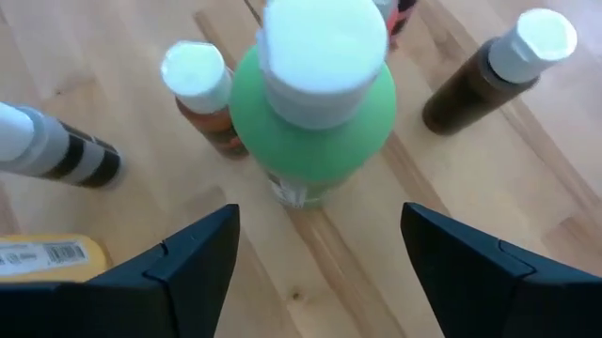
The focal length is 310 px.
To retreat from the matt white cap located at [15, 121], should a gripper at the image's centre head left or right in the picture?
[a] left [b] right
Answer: b
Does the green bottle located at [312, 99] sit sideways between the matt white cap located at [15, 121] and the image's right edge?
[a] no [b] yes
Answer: b
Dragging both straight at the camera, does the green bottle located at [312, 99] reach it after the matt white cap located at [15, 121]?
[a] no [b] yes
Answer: a
